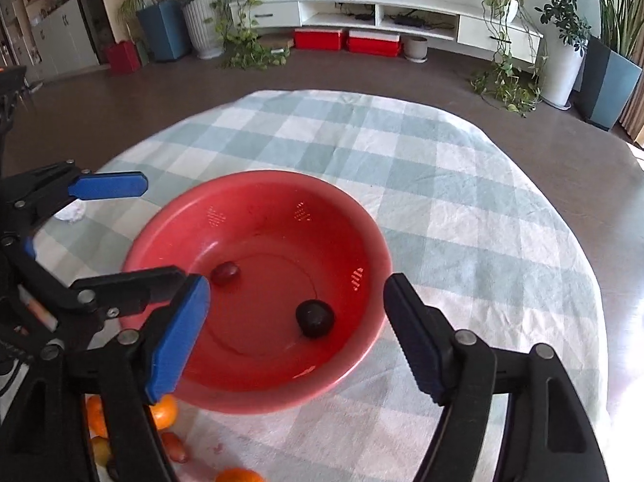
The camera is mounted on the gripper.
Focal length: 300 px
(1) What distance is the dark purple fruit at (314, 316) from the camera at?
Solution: 20.3 cm
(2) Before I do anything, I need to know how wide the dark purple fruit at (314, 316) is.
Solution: 2.6 cm
